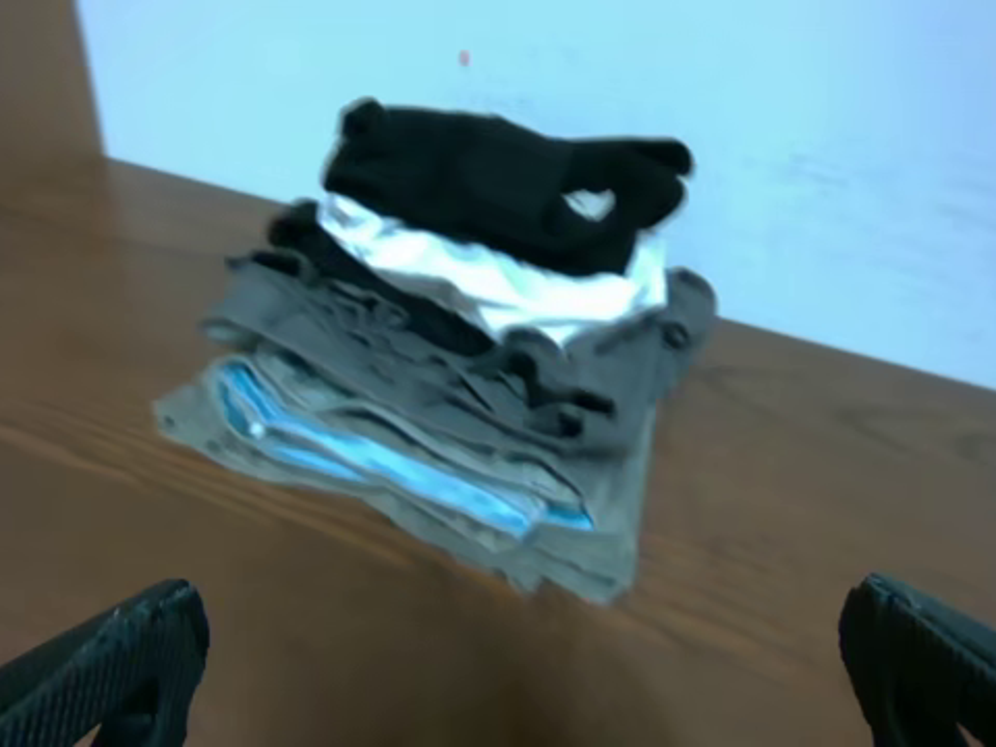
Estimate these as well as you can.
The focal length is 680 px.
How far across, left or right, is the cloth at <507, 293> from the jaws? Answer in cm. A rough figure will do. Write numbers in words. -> one centimetre left
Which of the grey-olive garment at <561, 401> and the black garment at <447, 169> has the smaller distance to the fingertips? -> the grey-olive garment
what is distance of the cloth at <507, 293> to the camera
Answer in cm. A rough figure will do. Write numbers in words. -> thirty-eight centimetres
